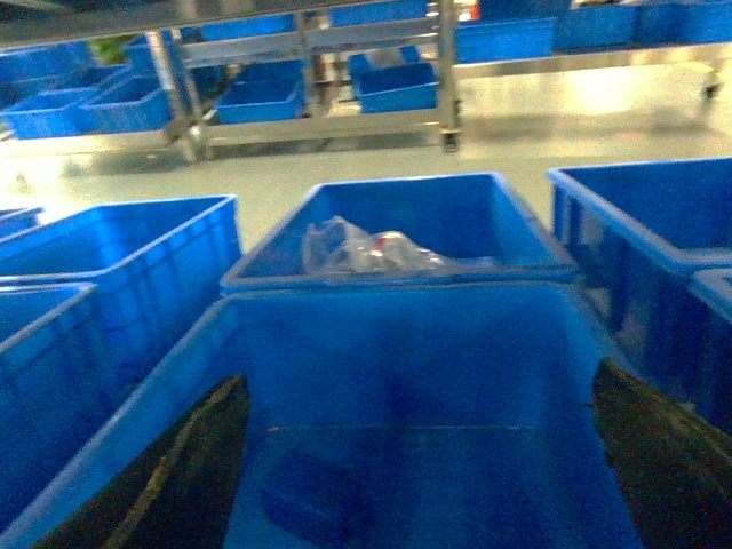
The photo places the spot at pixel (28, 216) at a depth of 93.1 cm.
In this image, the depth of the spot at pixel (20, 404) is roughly 39.9 cm.
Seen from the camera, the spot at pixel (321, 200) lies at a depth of 84.2 cm.
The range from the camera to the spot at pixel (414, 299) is 42.1 cm.
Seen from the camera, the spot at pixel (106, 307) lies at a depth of 53.2 cm.
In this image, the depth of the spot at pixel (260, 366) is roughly 46.2 cm.
